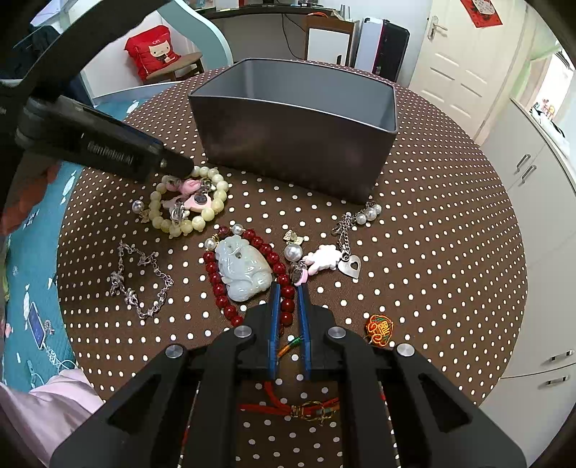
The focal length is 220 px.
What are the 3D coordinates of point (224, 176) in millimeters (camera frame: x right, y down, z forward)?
(-51, -47, 169)

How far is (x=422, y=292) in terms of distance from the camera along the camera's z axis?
12.7 centimetres

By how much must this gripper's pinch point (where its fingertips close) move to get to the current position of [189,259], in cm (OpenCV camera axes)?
(-6.4, -2.1, 0.4)

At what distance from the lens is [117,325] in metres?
0.11

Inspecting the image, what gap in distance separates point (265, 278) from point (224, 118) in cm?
10.9

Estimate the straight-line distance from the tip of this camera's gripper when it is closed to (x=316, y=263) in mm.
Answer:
26

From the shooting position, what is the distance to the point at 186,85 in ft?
0.89

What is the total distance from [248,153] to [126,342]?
15.8cm

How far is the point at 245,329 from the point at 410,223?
139 millimetres

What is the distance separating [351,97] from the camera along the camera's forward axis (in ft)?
0.56

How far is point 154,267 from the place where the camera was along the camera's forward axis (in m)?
0.13

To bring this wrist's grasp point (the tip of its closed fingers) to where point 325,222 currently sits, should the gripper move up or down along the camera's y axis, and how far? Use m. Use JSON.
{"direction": "up", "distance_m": 0.045}

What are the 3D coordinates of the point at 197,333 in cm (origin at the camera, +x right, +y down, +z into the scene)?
(-5.2, 5.7, 11.2)

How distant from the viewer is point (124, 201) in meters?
0.16

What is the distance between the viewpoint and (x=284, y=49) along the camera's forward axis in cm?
157.2

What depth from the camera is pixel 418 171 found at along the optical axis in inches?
7.07

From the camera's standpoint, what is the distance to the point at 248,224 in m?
0.15

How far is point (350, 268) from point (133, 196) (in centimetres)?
18.3

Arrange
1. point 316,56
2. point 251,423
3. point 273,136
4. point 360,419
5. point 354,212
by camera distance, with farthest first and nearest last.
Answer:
point 316,56, point 354,212, point 273,136, point 251,423, point 360,419

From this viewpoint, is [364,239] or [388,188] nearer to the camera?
[364,239]

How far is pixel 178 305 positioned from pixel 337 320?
0.09 metres

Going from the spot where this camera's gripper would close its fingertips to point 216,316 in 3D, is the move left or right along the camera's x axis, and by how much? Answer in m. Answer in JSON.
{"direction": "left", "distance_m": 0.041}

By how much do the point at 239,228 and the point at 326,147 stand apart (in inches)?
2.94

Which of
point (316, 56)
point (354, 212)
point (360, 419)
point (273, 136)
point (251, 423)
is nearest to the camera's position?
point (360, 419)

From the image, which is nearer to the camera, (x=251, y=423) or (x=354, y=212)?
(x=251, y=423)

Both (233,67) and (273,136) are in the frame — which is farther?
(233,67)

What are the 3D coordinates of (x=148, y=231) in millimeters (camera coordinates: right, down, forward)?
(-103, -3, 143)
